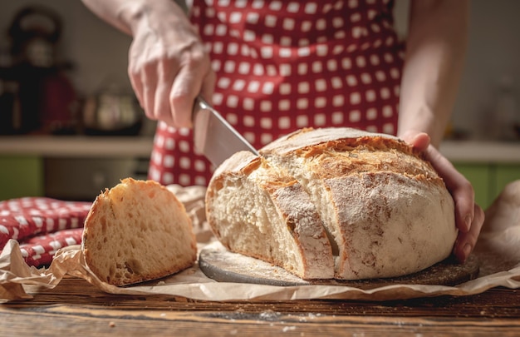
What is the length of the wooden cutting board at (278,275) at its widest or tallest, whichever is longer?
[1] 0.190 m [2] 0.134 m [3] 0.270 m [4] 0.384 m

[3] 0.270 m

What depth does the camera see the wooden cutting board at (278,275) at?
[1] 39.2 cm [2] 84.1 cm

[2] 84.1 cm

